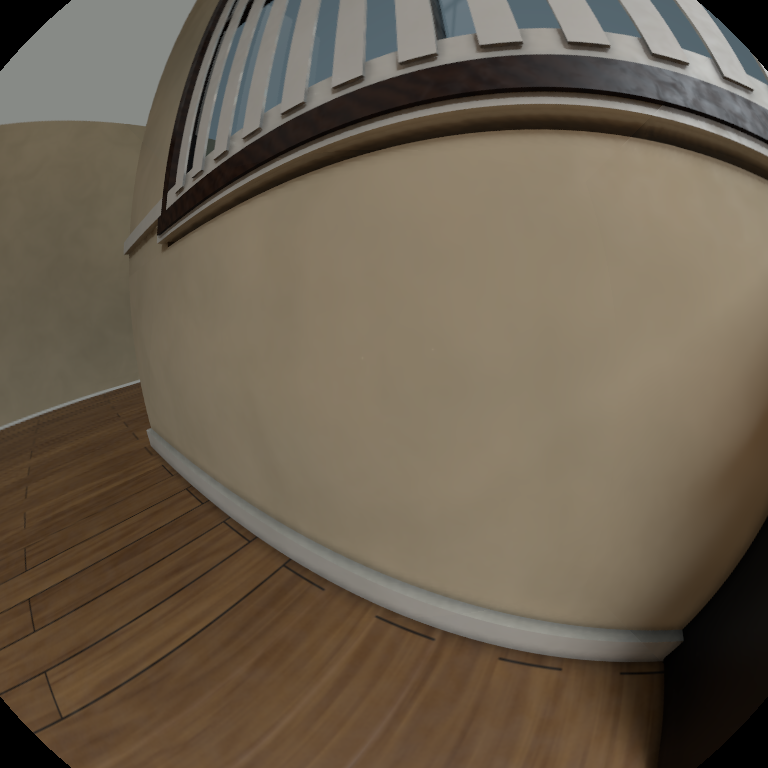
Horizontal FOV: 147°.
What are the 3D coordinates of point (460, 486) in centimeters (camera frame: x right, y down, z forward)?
(11.0, 14.7, 40.2)

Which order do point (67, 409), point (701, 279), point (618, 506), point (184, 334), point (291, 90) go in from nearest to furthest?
point (701, 279), point (618, 506), point (291, 90), point (184, 334), point (67, 409)

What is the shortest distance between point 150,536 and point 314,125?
111.1cm

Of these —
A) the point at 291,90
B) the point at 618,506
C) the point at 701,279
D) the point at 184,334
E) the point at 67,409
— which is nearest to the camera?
the point at 701,279

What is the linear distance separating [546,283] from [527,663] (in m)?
0.67

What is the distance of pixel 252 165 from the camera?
1.299 ft

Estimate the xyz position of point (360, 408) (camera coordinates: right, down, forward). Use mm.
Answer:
(-36, 38, 455)

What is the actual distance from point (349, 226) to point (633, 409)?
1.449ft

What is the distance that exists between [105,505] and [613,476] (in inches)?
57.02

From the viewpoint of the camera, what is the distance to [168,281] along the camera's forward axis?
28.42 inches

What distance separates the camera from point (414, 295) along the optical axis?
1.201 feet

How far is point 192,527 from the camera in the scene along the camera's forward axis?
72.5 cm

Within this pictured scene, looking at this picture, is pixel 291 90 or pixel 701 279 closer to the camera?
pixel 701 279

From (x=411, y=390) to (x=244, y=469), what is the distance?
1.806 ft

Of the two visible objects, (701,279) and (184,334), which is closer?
(701,279)

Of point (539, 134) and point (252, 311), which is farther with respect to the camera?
point (252, 311)

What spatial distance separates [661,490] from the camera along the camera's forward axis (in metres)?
0.25

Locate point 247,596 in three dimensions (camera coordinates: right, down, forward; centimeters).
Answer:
(-32.3, 50.3, 52.9)

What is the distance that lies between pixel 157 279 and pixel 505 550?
120.8 centimetres

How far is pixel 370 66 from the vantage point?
0.26 metres

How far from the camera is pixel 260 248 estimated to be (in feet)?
1.58

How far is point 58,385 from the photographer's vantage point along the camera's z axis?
5.386 feet

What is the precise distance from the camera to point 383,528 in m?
0.50
